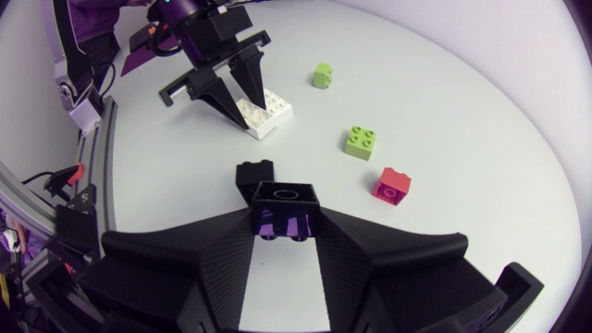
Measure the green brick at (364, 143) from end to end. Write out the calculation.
Real span ≈ 3.0 cm
Opposite edges: (348, 138), (373, 147)
Span in pixels = √((373 − 348)² + (147 − 138)²) = 27 px
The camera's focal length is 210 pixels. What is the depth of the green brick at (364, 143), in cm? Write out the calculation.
Distance = focal length × real span ÷ span in pixels = 210 × 3.0 ÷ 27 = 23.3 cm
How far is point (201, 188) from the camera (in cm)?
23.3
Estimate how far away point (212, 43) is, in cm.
17.1
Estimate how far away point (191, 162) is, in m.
0.257
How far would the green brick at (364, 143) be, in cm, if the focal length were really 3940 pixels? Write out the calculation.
Distance = focal length × real span ÷ span in pixels = 3940 × 3.0 ÷ 27 = 437.8 cm
